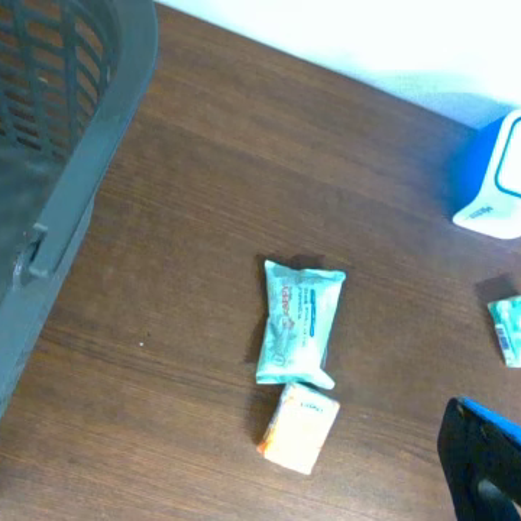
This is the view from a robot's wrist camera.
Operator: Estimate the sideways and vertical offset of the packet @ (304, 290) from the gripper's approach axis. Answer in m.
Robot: right: 0.097 metres, down: 0.170 metres
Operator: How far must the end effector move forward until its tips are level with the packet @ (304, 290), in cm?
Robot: 35.8 centimetres
